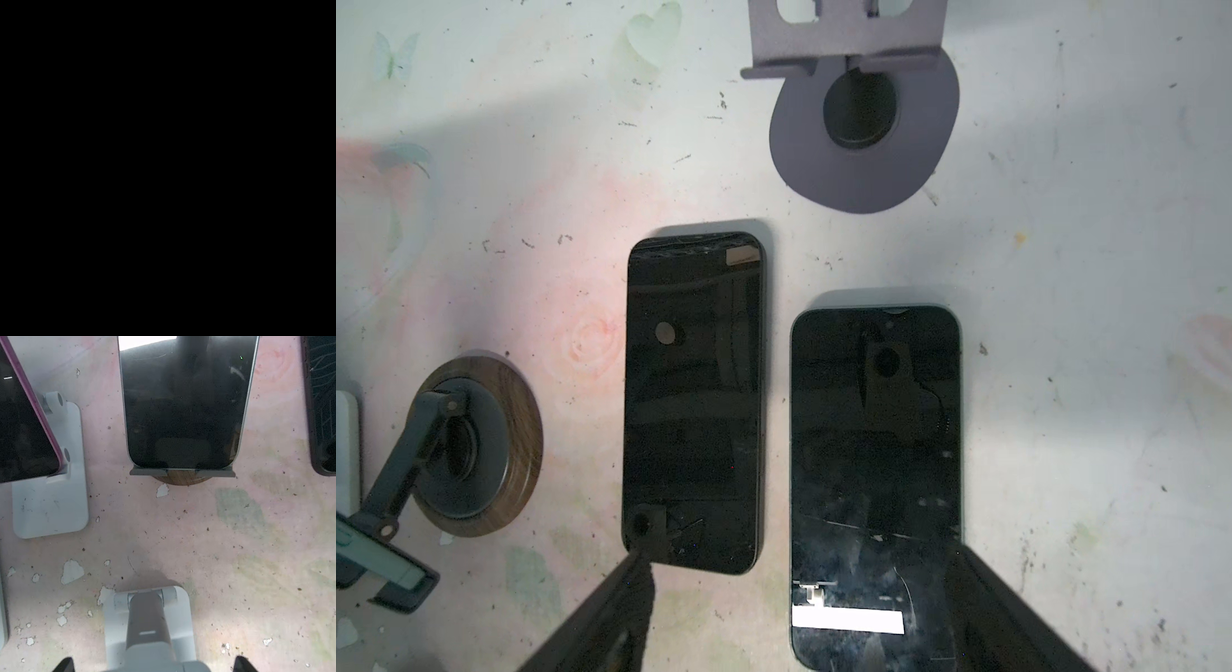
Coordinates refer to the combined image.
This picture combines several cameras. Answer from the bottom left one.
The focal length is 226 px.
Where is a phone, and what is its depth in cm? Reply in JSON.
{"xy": [185, 395], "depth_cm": 12.4}
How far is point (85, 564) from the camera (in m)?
0.19
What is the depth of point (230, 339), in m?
0.11
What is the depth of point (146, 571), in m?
0.18
